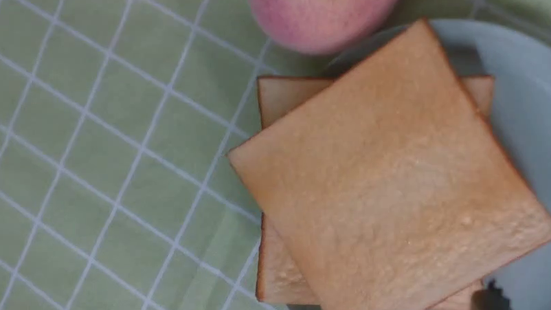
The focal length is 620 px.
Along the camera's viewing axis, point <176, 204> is 39cm out.
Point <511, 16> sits 30cm from the camera.
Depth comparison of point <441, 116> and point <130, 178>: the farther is point <130, 178>.
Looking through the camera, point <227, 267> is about 37cm away.
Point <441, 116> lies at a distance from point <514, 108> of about 5cm.
